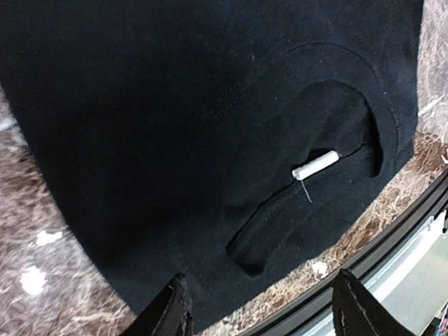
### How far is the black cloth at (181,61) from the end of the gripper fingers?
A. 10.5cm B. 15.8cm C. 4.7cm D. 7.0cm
A

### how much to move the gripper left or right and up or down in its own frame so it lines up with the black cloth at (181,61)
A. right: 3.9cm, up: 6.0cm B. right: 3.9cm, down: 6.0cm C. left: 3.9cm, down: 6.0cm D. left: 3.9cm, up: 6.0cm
D

